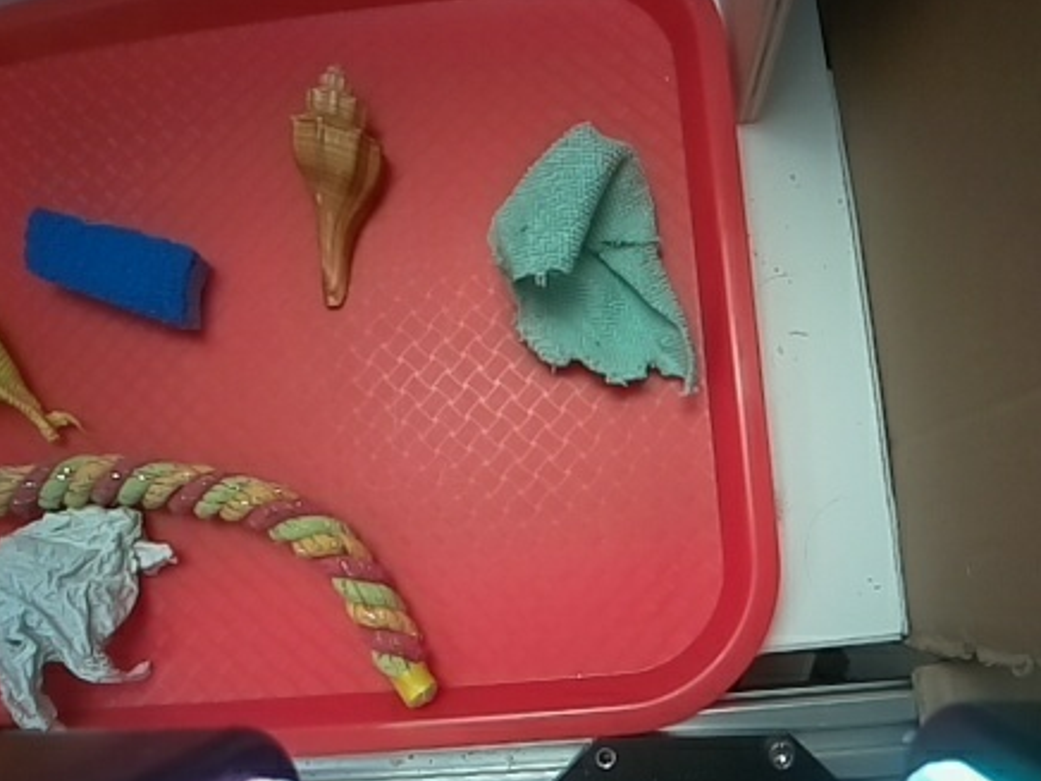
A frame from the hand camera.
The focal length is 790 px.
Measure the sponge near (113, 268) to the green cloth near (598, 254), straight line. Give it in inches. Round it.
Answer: 7 in
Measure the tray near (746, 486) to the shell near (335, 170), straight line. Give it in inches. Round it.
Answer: 8 in
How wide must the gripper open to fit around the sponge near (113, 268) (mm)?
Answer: 32 mm
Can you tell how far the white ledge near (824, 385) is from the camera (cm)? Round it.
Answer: 31 cm
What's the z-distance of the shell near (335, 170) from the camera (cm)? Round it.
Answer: 30 cm
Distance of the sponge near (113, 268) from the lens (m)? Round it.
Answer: 0.30 m
